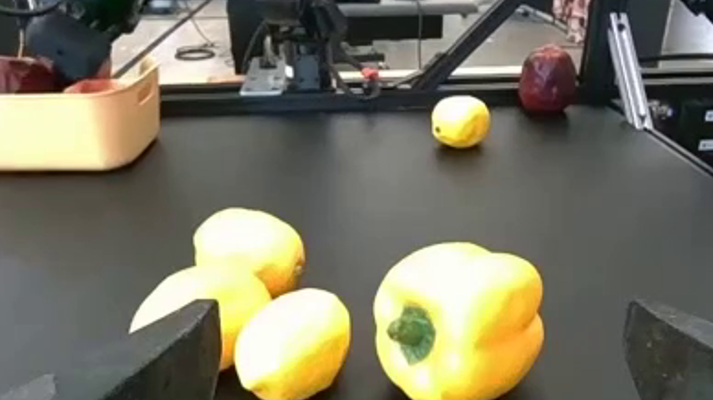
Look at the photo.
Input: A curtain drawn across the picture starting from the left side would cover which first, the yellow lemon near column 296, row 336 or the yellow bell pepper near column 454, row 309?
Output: the yellow lemon
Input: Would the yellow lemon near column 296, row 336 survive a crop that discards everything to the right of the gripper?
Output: yes
